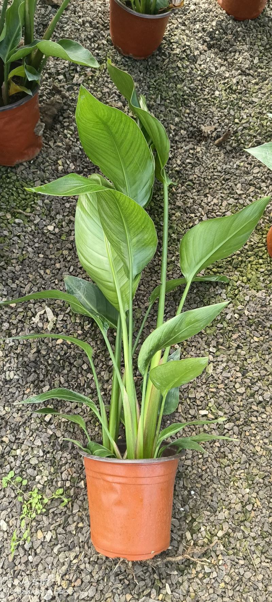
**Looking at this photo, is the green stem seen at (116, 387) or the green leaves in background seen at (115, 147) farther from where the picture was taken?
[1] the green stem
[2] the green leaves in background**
[1]

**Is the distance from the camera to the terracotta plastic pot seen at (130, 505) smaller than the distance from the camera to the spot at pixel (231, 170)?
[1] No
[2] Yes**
[2]

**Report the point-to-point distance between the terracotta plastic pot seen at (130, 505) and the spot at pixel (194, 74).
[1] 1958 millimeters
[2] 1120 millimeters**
[2]

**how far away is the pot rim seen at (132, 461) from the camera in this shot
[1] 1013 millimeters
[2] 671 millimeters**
[1]

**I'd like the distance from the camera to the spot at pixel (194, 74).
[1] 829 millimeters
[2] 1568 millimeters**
[2]

